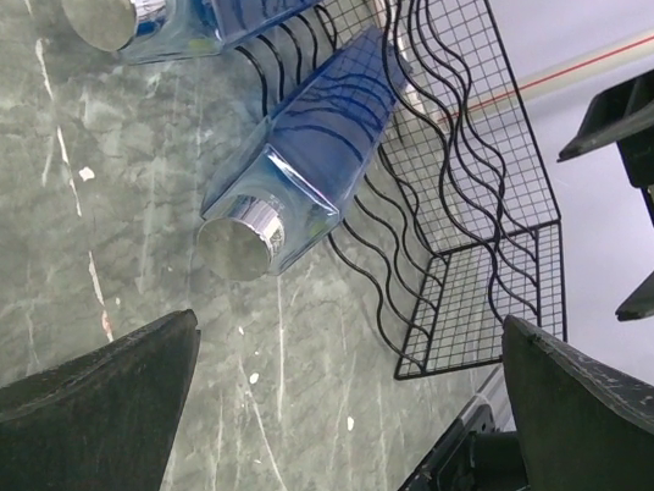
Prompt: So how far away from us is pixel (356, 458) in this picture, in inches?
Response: ~14.9 in

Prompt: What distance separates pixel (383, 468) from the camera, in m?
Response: ~0.405 m

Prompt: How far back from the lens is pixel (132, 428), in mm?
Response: ~112 mm

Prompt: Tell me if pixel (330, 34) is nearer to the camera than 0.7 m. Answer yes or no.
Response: yes

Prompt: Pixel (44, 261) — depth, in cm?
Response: ~22.7 cm

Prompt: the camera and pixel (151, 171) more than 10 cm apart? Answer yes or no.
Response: yes

